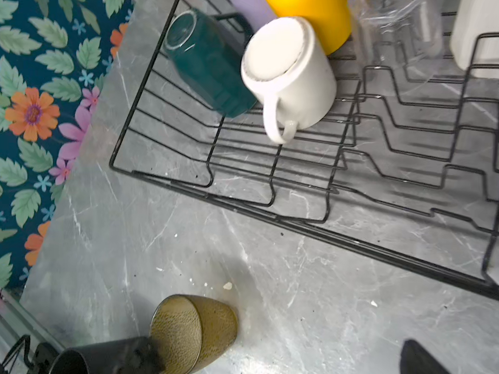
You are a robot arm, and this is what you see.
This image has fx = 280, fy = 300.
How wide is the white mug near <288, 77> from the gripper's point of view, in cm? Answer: 8.2
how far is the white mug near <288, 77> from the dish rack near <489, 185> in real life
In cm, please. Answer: 20.7
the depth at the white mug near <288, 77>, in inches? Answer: 10.6
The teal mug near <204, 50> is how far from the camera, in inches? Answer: 12.1
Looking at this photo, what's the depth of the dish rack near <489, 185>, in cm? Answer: 26.2
